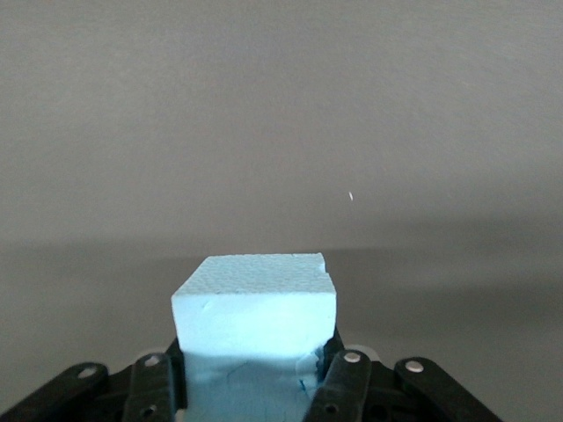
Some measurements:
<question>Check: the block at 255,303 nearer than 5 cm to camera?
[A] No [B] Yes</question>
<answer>A</answer>
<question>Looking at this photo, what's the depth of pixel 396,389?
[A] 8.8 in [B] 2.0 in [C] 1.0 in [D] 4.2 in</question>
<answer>D</answer>
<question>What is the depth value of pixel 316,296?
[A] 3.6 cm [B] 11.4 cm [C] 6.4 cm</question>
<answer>B</answer>
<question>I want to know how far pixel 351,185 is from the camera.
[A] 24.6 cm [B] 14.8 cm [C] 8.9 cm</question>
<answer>A</answer>
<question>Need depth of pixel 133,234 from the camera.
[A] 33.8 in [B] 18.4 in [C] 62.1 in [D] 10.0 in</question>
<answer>D</answer>
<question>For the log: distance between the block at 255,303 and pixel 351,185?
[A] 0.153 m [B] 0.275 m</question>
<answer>A</answer>
